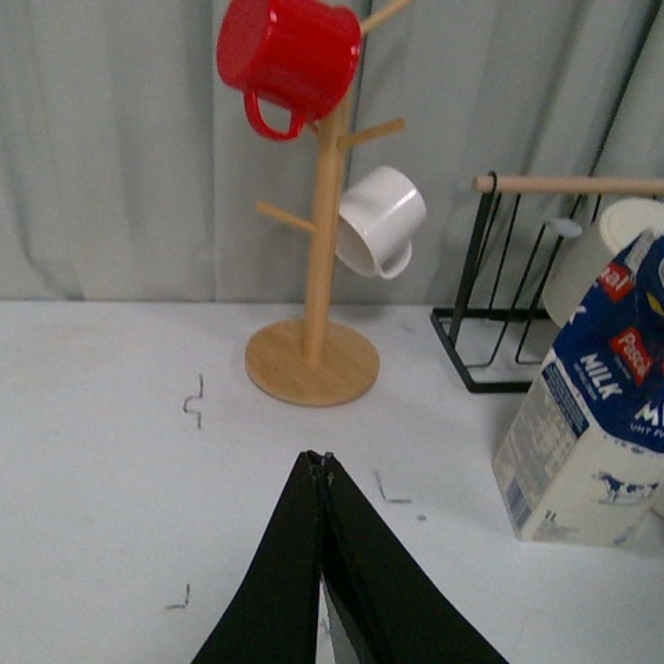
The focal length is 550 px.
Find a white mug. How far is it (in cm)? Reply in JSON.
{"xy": [383, 210], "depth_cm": 43.5}
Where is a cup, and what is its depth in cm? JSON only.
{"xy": [285, 51], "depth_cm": 31.6}
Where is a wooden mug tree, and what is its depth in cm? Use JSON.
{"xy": [309, 360], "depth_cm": 50.0}
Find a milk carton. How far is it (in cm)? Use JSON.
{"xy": [598, 432], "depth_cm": 29.4}
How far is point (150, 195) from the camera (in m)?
0.508
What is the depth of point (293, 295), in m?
0.600
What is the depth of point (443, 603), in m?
0.065
